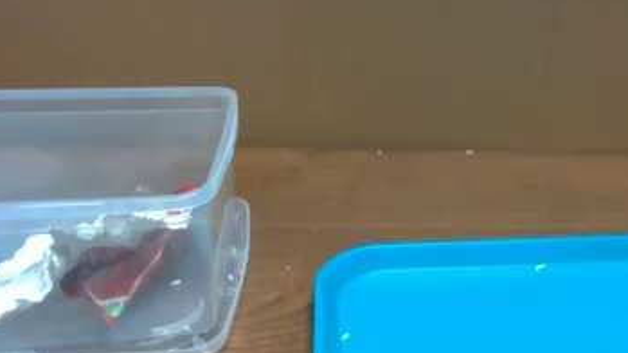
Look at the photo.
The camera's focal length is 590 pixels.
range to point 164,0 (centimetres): 57.9
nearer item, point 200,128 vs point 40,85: point 200,128
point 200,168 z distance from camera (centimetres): 49.0
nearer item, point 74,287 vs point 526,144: point 74,287
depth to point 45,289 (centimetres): 34.9
